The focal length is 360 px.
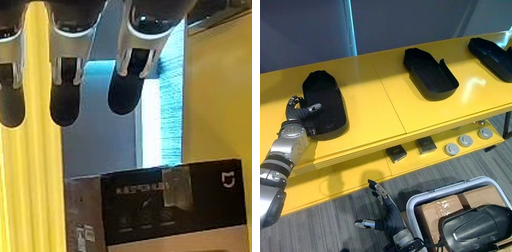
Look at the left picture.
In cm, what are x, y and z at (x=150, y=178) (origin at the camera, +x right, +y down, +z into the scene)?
(3.6, 8.0, 57.0)

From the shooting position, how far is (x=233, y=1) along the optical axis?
66.7 cm

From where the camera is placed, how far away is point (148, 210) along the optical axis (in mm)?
558

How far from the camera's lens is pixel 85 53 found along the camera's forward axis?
14.7 cm

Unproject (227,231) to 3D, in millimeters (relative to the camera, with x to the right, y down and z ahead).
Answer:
(161, 172, 625)

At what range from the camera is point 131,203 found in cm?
54.6

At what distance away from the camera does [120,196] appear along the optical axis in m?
0.539

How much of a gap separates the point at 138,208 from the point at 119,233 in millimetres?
49

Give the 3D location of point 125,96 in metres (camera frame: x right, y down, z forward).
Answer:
(-0.001, -0.012, 0.163)

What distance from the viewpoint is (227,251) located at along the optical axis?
621 millimetres

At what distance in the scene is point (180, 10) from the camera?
0.106 metres

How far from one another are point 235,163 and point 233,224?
3.97 inches

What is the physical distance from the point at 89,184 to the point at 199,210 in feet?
0.608

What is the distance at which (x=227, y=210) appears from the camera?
630 millimetres

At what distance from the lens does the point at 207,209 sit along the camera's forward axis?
24.01 inches
